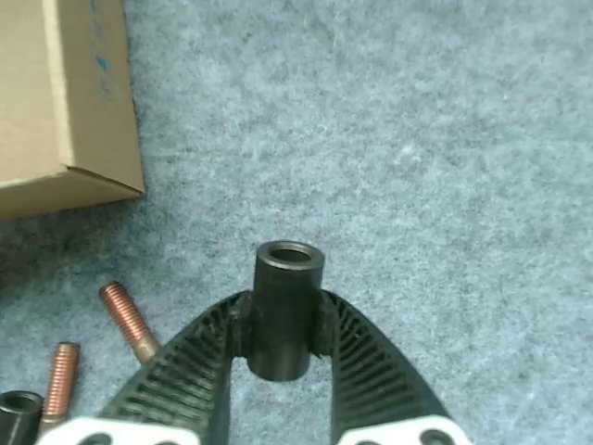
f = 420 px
Estimate depth: the surface at (49, 345). [cm] Reply in plain English.
From where the picture was taken, the surface at (49, 345) is about 17.7 cm away.
Report the depth value at the surface at (4, 368). [cm] Reply in plain English.
The range from the camera to the surface at (4, 368) is 17.7 cm.
From the camera, how far is the surface at (351, 56)? [cm] Reply in plain English.
The surface at (351, 56) has a depth from the camera of 17.9 cm.
